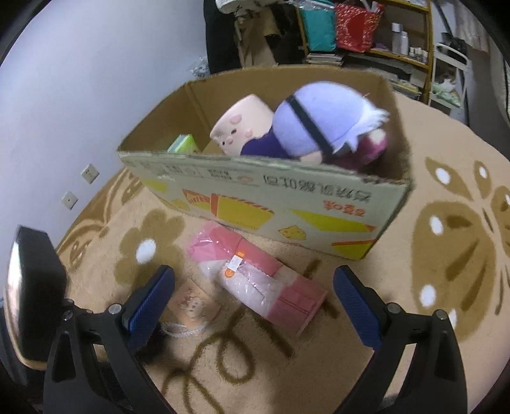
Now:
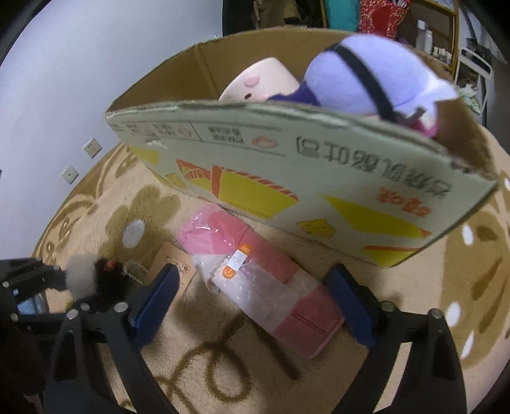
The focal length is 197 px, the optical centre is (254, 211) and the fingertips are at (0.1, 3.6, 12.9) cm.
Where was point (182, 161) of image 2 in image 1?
[187, 190]
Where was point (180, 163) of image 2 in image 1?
[185, 191]
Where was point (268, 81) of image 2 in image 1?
[249, 117]
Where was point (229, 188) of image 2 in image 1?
[224, 209]
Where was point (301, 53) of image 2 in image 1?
[275, 88]
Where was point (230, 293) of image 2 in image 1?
[231, 289]
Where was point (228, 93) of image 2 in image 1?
[218, 129]
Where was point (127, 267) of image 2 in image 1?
[143, 278]
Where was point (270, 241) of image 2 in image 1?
[260, 247]
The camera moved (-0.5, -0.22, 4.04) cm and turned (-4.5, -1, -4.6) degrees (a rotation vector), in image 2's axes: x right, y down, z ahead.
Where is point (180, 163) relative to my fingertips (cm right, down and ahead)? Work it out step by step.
Match in image 1: (185, 191)
Lens distortion: too large to triangulate
Estimated depth ≈ 12.3 cm
Right of the camera ≈ -5.0 cm
Down from the camera ≈ -3.2 cm
From the fingertips = (right, down, depth) − fingertips = (-5.0, -3.2, 12.3) − (0.1, 3.6, 12.9) = (-5.1, -6.8, -0.6) cm
If I closed now, would that point be between the fingertips? no
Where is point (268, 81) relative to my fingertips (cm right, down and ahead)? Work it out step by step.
Match in image 1: (249, 117)
Lens distortion: too large to triangulate
Estimated depth ≈ 13.6 cm
Right of the camera ≈ 1.2 cm
Down from the camera ≈ -10.7 cm
From the fingertips = (right, down, depth) − fingertips = (1.2, -10.7, 13.6) − (0.1, 3.6, 12.9) = (1.1, -14.3, 0.7) cm
If I closed now, would that point be between the fingertips? no
